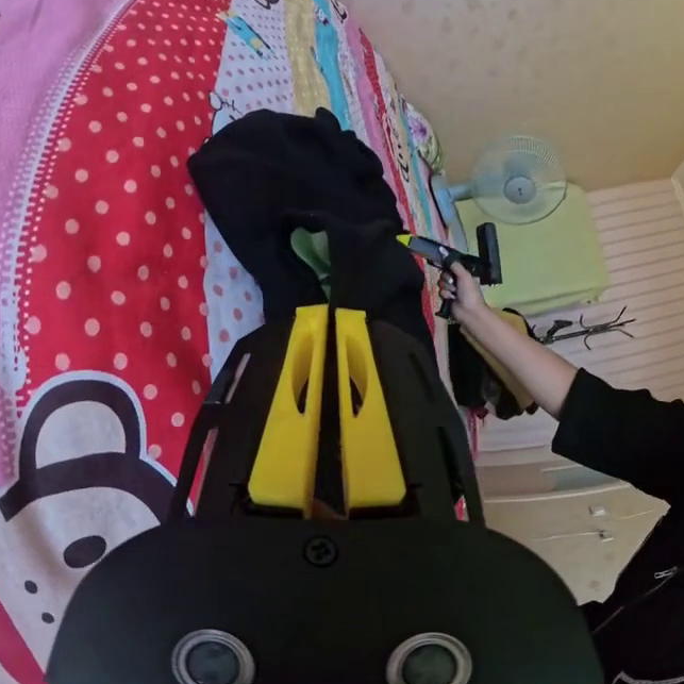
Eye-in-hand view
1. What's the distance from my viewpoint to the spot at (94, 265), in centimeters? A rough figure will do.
12 centimeters.
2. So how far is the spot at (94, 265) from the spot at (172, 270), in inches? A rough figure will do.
2 inches.
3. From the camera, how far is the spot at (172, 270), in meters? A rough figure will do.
0.16 meters.
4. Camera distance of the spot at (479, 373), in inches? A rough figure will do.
37 inches.
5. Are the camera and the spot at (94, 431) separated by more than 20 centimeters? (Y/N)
N.
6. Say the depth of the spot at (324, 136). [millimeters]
306 millimeters.
